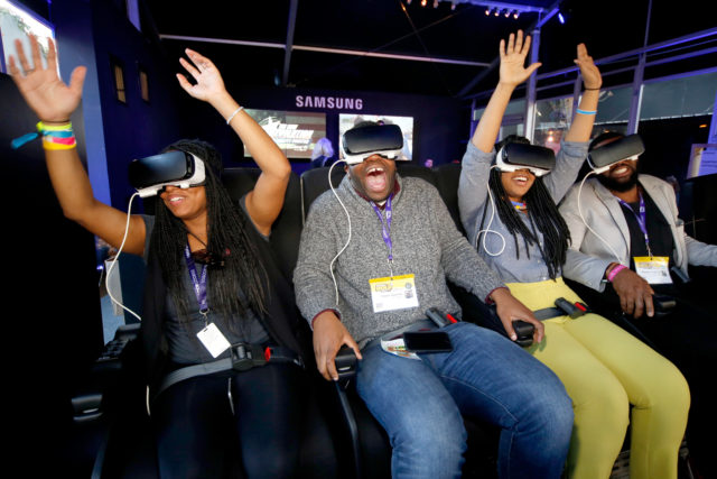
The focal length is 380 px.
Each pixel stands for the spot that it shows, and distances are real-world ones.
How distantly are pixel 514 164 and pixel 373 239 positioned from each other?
2.52 feet

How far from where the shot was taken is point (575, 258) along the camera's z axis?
1811mm

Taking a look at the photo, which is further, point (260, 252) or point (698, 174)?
point (698, 174)

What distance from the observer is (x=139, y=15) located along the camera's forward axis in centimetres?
564

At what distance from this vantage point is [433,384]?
1.22 meters

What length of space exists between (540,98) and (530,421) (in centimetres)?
816

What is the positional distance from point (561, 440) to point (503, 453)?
18cm

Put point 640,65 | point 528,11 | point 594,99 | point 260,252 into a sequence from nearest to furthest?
point 260,252 < point 594,99 < point 640,65 < point 528,11

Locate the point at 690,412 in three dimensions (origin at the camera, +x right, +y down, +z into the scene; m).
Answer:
(1.38, 0.71, 1.56)

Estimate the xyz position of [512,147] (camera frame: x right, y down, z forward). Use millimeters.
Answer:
(703, -419, 1717)

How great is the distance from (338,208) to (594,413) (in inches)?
45.5

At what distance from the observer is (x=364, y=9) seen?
6.77 m

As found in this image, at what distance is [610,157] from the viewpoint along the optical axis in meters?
1.87

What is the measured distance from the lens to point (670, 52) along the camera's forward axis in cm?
507

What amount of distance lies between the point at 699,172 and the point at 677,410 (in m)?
3.53

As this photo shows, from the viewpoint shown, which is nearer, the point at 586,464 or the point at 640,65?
the point at 586,464

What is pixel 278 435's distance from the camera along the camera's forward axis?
1.08 m

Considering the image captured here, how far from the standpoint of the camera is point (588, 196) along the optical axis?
6.60ft

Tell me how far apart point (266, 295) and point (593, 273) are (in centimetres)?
146

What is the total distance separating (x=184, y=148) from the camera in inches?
57.0

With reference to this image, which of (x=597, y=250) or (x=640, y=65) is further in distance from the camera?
(x=640, y=65)

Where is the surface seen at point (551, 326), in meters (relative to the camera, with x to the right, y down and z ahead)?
(0.80, 0.36, 1.55)

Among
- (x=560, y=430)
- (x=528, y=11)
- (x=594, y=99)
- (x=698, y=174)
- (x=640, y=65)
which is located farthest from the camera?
(x=528, y=11)
